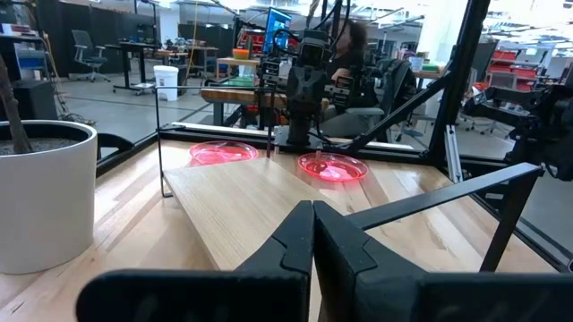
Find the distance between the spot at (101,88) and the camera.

5149 mm

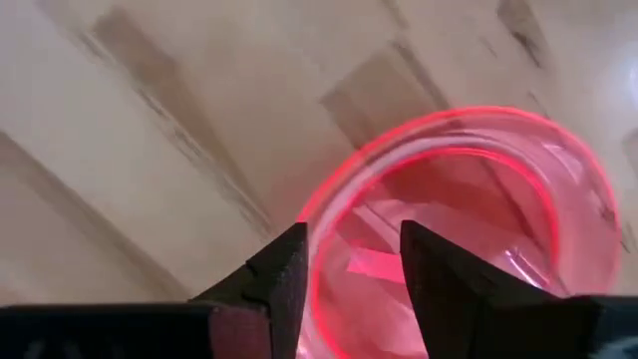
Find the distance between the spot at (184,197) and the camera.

117 mm

